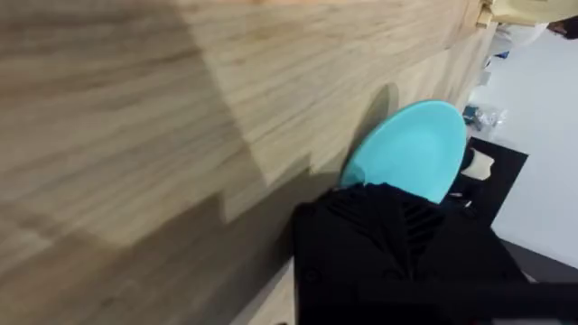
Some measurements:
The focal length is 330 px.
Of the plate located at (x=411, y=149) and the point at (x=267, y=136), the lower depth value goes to the point at (x=267, y=136).
